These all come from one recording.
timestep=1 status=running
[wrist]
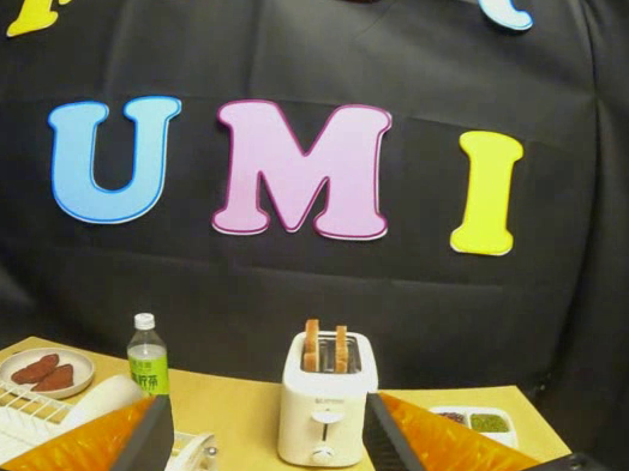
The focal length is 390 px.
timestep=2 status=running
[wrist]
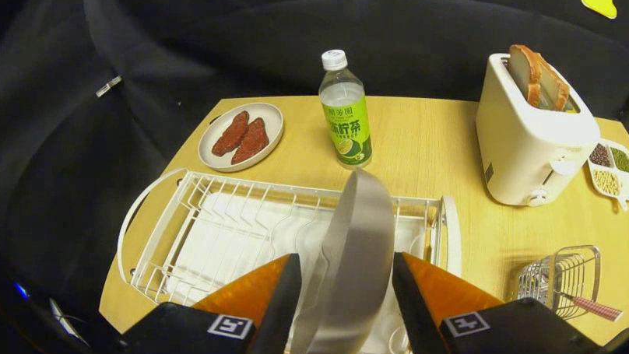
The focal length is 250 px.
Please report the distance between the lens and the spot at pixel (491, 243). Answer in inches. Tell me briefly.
Depth: 10.9 inches.
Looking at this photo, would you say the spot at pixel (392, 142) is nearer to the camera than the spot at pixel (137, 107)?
Yep.
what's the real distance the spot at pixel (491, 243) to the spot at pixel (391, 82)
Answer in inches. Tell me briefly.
Straight line: 18.2 inches.
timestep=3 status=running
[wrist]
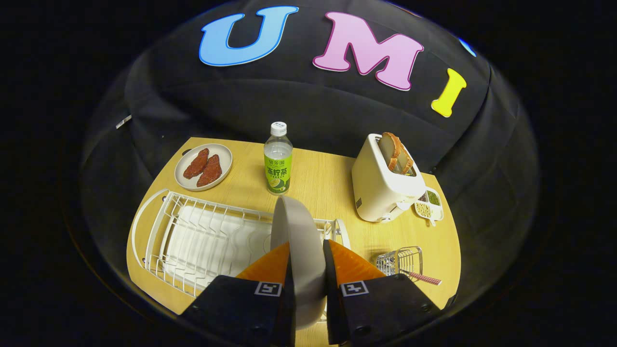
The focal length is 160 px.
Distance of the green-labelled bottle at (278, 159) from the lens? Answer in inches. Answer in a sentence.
I'd estimate 12.2 inches.
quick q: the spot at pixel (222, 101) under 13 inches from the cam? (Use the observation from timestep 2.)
Nope.
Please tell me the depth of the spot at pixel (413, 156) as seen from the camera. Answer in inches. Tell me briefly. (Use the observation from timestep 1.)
30.8 inches, roughly.
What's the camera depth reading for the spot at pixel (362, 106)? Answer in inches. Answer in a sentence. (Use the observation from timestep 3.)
It's roughly 18.7 inches from the lens.
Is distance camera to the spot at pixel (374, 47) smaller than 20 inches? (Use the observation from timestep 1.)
Nope.
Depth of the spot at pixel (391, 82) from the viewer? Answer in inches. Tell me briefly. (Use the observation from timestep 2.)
Approximately 21.5 inches.
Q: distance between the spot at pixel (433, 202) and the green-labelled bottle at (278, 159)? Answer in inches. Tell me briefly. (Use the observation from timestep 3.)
Best guess: 22.2 inches.
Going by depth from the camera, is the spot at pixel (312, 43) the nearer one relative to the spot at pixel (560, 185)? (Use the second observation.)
Nope.
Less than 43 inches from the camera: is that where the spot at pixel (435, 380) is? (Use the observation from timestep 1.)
Yep.
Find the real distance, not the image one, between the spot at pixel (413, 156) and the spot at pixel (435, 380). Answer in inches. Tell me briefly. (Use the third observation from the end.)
Estimated: 22.9 inches.
